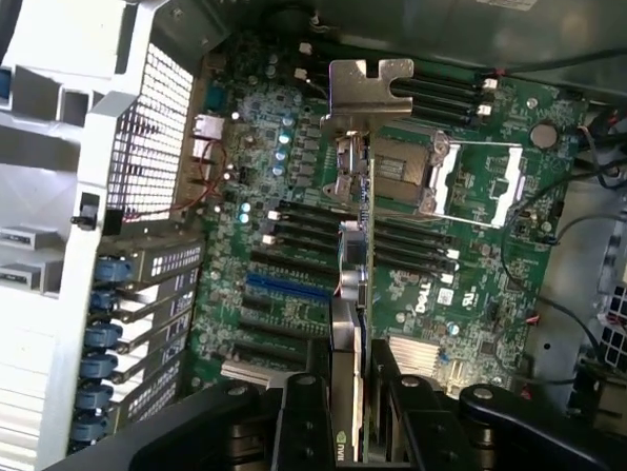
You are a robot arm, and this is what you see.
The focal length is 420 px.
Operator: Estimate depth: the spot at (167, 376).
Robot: 13.3 inches
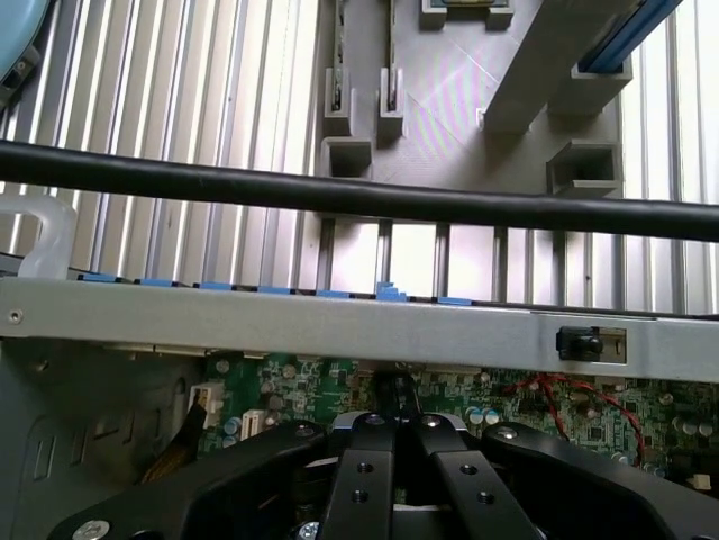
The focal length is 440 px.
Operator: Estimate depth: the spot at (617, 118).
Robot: 12.2 inches
